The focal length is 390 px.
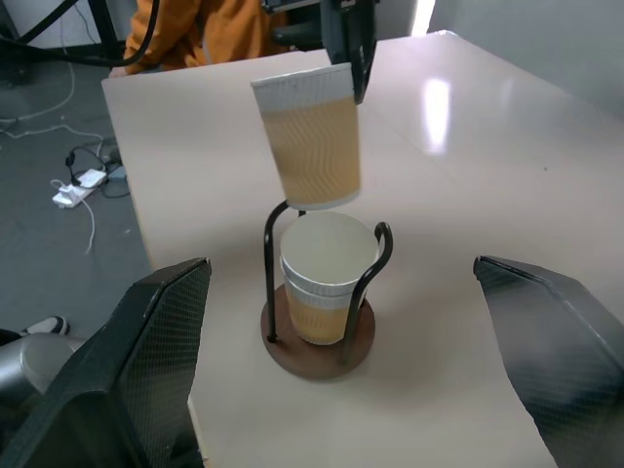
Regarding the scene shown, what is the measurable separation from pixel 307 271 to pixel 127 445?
8.09 inches

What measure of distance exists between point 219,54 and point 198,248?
0.829 m

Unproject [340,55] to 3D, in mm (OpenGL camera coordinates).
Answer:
(23, 124, -267)

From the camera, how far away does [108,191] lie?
5.063 feet

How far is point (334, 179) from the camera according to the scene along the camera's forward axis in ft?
0.838

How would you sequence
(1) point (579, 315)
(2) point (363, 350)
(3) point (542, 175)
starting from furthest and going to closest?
(3) point (542, 175) → (2) point (363, 350) → (1) point (579, 315)

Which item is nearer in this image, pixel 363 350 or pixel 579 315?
pixel 579 315

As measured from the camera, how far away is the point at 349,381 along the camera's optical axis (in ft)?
1.055

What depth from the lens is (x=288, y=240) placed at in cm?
27.9

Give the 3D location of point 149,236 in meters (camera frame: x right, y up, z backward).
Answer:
(-0.178, -0.004, -0.432)

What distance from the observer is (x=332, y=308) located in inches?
10.99

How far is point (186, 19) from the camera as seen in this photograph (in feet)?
3.356

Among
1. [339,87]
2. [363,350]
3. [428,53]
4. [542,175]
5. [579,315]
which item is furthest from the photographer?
[428,53]

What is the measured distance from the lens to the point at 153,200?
0.474 meters

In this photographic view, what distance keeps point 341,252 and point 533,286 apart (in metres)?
0.199

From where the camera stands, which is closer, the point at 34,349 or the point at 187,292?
the point at 187,292

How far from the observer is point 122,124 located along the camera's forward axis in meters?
0.593

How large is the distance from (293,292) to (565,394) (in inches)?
8.72

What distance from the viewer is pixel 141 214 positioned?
18.02 inches

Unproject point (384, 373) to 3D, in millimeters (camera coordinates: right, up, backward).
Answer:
(66, -120, -327)

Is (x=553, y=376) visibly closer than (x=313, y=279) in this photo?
Yes

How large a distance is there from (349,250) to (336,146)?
76mm
